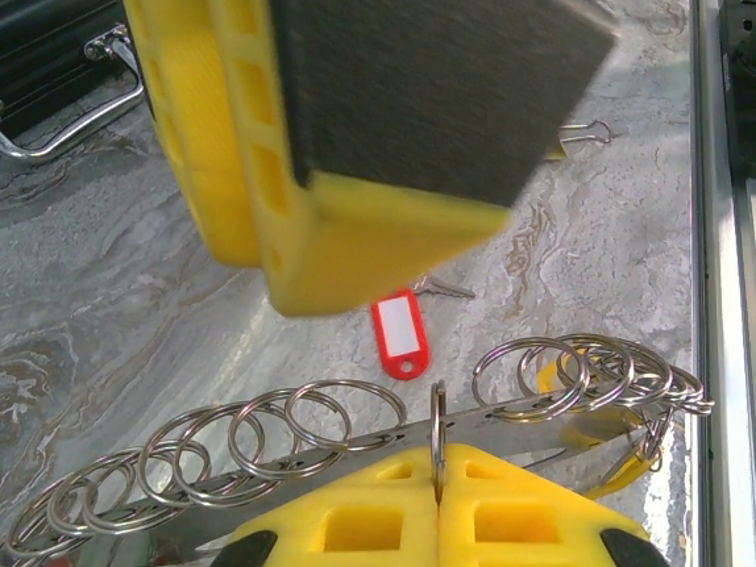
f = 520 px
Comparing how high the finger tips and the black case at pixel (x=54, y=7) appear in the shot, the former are lower.
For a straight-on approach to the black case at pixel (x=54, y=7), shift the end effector 23.4 cm to the left and 9.0 cm up.
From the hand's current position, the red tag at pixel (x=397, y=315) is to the left.
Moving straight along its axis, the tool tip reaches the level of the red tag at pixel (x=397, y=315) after 14.1 cm.
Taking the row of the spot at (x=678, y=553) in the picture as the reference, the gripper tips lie above it.
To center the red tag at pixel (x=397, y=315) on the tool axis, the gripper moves 1.7 cm to the left and 4.5 cm down.
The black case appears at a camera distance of 31.4 cm.
